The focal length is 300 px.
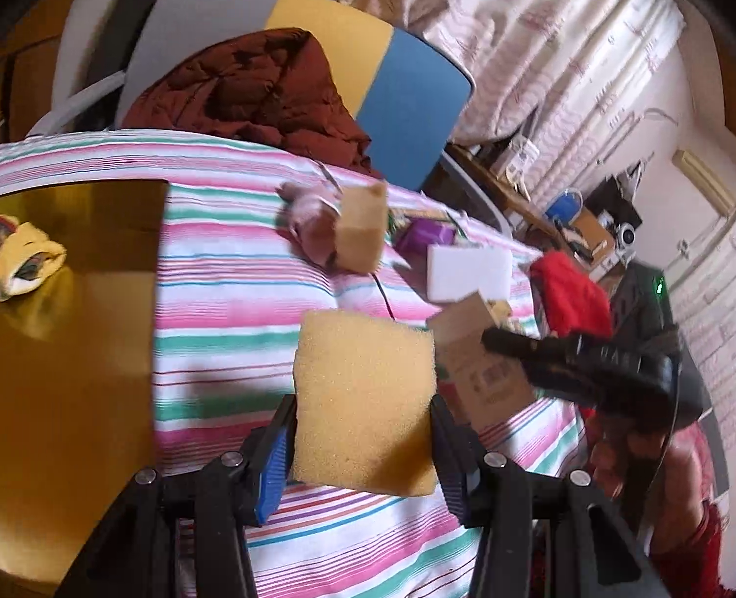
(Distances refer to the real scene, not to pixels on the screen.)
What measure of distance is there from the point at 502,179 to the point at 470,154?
22.8cm

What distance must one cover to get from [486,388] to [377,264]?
0.467ft

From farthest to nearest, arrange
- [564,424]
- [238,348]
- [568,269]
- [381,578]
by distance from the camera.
[568,269] → [564,424] → [238,348] → [381,578]

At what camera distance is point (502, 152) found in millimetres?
1167

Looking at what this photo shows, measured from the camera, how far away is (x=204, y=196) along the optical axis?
25.7 cm

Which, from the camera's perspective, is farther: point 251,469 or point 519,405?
point 519,405

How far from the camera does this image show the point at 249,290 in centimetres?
21.4

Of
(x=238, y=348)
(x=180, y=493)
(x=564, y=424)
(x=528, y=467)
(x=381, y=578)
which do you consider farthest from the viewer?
(x=564, y=424)

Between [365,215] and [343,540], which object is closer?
[343,540]

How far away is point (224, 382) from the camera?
16.2 centimetres

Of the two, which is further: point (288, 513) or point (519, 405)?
point (519, 405)

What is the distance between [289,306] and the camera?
0.729ft

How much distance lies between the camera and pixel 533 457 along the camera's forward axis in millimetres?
241

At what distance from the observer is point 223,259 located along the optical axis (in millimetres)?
221

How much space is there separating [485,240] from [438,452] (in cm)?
54.2

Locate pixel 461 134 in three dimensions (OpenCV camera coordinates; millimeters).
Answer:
(425, -755, 1184)

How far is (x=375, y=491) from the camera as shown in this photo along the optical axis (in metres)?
0.094

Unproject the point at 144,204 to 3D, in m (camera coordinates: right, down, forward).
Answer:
(-0.171, -0.077, 0.178)

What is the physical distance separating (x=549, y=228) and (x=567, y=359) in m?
1.400

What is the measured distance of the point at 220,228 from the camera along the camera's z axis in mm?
239

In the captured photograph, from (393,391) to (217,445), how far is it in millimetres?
105

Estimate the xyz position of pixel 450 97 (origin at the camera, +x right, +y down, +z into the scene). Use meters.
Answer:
(0.298, -0.736, 0.890)

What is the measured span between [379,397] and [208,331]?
0.131 meters
